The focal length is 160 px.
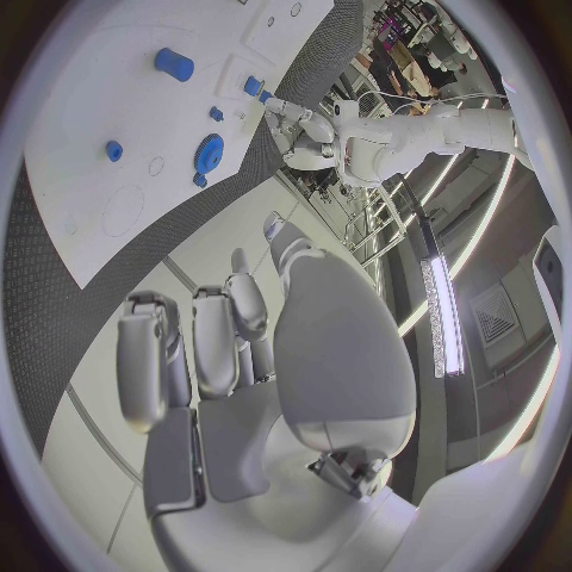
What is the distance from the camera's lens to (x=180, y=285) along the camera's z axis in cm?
95.3

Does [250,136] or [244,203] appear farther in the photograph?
[244,203]

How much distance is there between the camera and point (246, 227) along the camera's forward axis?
1167mm

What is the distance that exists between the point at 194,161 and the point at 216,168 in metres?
0.08

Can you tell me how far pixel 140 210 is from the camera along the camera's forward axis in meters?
0.17

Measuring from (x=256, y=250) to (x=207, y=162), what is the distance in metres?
0.99

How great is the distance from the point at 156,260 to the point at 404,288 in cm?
307.6

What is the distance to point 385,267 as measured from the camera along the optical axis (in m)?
2.68

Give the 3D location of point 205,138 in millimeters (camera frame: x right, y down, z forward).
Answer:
(-117, -186, 196)

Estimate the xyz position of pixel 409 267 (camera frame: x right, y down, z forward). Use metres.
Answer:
(2.299, -0.265, 2.303)

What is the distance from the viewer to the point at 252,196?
45.54 inches

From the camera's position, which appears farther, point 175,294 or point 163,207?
point 175,294

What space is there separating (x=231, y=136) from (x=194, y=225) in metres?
0.21

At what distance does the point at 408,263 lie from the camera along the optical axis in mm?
2364

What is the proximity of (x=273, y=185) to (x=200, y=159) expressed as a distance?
113.0 centimetres

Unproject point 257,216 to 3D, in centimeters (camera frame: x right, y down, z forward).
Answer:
(-16.9, -43.3, 119.4)

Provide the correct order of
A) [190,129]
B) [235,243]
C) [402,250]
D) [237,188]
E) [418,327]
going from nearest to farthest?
[190,129], [237,188], [235,243], [418,327], [402,250]

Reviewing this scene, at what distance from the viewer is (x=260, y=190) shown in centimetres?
117.6

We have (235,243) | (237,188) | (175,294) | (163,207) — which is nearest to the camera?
(163,207)

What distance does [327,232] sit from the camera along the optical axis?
125.0cm

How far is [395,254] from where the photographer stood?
2.76 m

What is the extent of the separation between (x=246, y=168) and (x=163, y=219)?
0.28 meters

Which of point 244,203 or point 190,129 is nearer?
point 190,129
